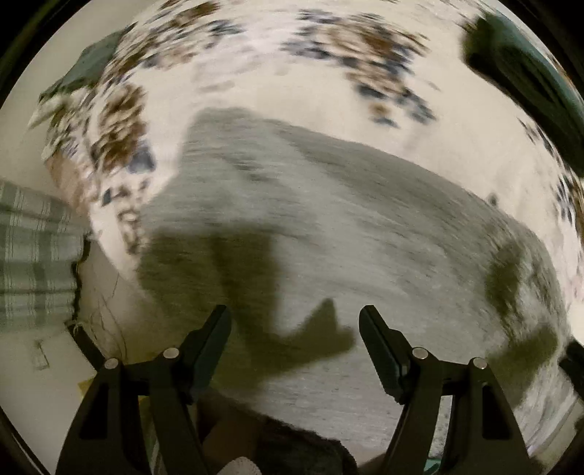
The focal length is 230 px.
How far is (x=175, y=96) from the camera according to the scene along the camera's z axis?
21.1 centimetres

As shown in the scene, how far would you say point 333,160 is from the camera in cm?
16.9

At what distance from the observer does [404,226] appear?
158mm

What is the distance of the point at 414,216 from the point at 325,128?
10.8 centimetres

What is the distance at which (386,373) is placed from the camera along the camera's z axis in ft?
0.237

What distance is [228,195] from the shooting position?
177 mm

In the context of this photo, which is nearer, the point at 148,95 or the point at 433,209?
the point at 433,209

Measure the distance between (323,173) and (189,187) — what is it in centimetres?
12.4

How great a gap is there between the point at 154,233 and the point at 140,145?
13.5 centimetres

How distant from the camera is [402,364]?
64 millimetres

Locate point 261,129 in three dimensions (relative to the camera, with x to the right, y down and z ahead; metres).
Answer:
(-0.031, -0.110, 0.185)

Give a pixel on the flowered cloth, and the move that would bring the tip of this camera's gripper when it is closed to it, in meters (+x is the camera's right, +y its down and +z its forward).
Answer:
[255,66], offset (-0.047, -0.250, 0.066)

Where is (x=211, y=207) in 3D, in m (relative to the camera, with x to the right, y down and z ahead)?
(-0.070, -0.034, 0.178)

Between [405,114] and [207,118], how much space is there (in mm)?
208

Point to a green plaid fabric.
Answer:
(32, 256)

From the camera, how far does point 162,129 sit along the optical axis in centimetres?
21.2

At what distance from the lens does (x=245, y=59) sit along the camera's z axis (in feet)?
0.653

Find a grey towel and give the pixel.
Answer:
(346,225)
